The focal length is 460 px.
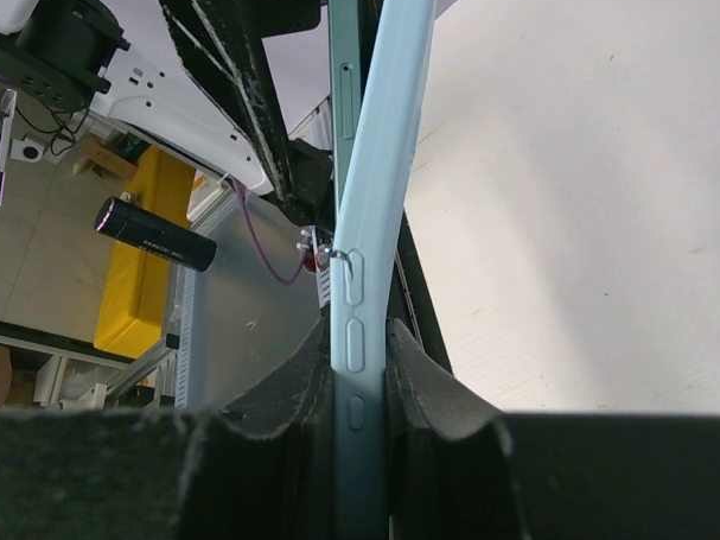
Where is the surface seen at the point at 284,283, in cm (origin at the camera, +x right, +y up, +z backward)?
(-11.5, -2.0, -70.2)

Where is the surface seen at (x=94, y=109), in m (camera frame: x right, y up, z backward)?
(-0.246, 0.148, -0.428)

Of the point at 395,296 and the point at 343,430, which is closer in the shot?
the point at 343,430

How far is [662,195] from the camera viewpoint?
37.1 centimetres

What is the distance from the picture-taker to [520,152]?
48.8 centimetres

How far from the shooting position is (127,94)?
442 mm

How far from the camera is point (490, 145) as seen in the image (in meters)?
0.522

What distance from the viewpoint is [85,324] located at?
2470 mm

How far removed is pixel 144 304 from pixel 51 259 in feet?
1.985

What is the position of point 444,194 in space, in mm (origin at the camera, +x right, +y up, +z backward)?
(99, 89, -543)

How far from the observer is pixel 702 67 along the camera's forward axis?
38.6cm

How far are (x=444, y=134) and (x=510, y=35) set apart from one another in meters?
0.145

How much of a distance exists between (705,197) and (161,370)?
2.838 feet

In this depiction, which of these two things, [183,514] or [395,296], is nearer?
[183,514]

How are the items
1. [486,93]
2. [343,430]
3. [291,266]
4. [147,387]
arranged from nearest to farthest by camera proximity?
1. [343,430]
2. [486,93]
3. [291,266]
4. [147,387]

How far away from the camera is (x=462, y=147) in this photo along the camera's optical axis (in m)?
0.550

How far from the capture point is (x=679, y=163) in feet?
1.215

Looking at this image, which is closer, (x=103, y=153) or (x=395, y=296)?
(x=395, y=296)

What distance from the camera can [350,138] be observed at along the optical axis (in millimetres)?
114

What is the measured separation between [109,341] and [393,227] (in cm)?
263.4

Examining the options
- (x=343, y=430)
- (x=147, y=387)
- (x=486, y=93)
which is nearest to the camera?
(x=343, y=430)

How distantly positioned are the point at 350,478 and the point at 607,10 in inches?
22.13

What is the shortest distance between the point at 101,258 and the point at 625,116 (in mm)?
2806
